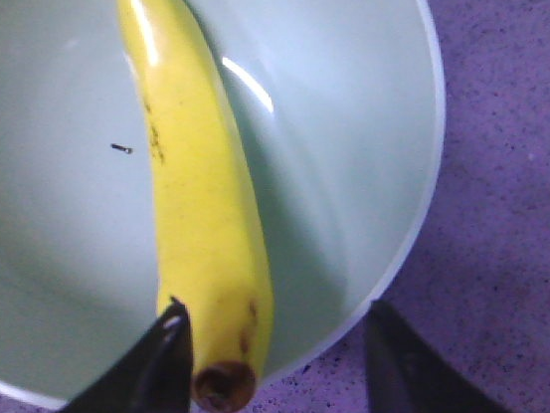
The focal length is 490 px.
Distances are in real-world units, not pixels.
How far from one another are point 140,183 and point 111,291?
5.4 cm

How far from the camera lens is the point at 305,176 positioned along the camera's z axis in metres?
0.225

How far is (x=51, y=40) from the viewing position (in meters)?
0.214

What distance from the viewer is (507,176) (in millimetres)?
281

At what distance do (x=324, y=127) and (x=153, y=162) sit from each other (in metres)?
0.078

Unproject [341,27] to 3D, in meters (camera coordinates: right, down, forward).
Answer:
(0.027, -0.072, 0.198)

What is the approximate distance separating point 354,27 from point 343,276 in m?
0.097

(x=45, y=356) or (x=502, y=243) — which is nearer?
(x=45, y=356)

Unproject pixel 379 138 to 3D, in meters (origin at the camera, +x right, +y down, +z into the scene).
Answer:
(0.040, -0.026, 0.188)

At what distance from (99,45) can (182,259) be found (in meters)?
0.125

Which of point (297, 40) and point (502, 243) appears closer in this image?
point (297, 40)

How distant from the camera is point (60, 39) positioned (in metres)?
0.217

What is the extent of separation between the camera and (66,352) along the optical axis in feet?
0.527

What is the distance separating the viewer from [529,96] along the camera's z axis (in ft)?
0.942

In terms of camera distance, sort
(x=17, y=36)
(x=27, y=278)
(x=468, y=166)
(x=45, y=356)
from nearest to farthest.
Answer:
(x=45, y=356) < (x=27, y=278) < (x=17, y=36) < (x=468, y=166)

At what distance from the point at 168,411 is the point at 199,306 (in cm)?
4.6

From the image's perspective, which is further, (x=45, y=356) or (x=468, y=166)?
(x=468, y=166)

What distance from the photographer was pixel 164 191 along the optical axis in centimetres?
17.6

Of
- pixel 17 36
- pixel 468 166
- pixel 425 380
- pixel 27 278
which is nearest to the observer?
pixel 425 380

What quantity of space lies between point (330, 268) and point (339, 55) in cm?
8.9

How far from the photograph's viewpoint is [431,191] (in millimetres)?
166

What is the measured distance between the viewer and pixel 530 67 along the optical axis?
289mm

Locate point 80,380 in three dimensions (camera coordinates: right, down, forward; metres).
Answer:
(-0.060, 0.053, 0.151)
